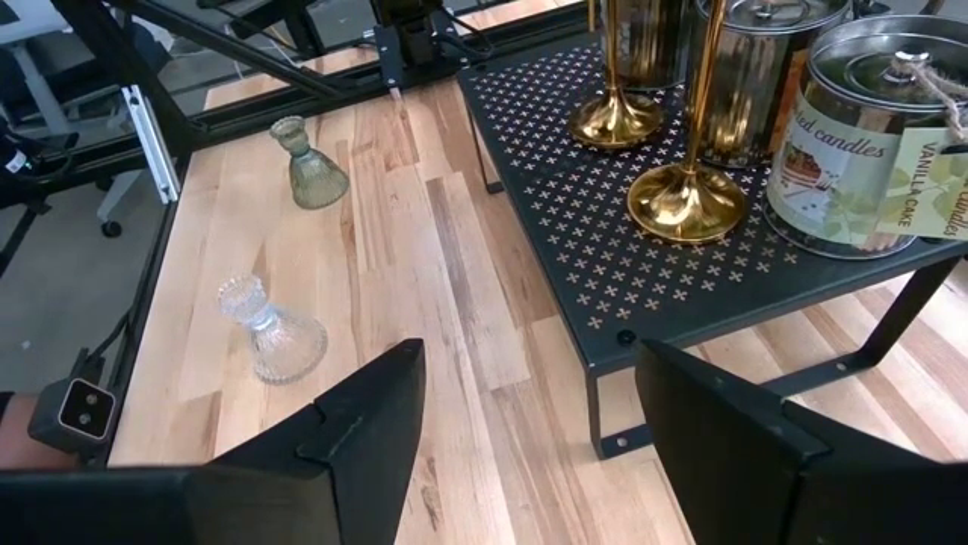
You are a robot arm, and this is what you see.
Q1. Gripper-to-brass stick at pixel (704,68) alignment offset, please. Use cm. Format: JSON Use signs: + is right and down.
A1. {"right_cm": 9.2, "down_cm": -6.6}

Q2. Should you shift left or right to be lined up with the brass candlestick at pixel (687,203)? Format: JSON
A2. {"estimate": "right"}

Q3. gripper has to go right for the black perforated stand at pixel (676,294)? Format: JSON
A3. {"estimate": true}

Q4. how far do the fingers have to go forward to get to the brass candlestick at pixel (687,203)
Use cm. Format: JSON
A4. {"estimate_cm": 18.2}

